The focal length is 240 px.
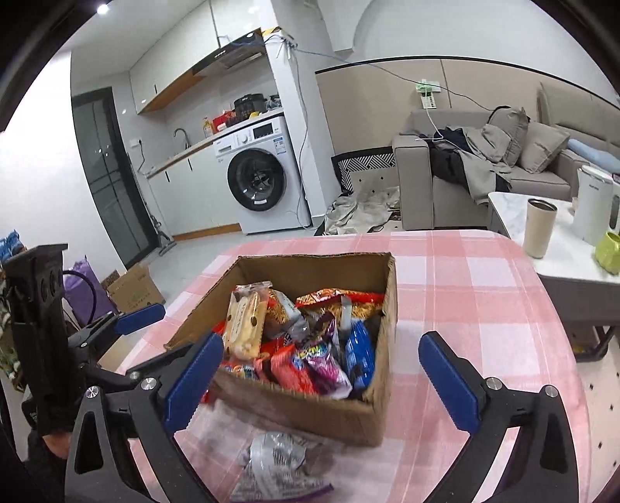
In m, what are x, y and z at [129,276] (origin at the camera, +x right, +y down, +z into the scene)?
(-1.274, 0.064, 1.214)

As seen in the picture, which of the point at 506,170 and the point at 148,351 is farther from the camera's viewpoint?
the point at 506,170

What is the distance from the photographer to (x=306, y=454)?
0.600 ft

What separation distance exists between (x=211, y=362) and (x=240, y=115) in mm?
2164

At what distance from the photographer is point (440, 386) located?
0.080 meters

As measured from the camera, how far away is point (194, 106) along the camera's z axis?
6.394 feet

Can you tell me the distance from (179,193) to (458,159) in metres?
2.534

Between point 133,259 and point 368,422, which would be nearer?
point 368,422

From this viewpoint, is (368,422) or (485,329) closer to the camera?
(368,422)

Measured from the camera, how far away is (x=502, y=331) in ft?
0.760

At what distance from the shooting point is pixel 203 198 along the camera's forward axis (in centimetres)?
208.8

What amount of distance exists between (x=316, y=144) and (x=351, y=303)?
5.499 ft

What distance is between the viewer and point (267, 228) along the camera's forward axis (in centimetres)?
201.8

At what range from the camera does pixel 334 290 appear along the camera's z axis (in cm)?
25.4

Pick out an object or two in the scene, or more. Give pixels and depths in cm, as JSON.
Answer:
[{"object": "low table", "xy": [515, 217], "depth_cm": 61.1}, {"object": "box", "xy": [310, 410], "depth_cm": 14.8}, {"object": "blue cookie packet", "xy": [359, 348], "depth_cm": 20.2}]

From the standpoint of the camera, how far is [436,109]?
4.544ft

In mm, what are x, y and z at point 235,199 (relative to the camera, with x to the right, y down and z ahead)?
(-694, -561, 1830)

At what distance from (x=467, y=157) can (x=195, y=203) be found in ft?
7.846
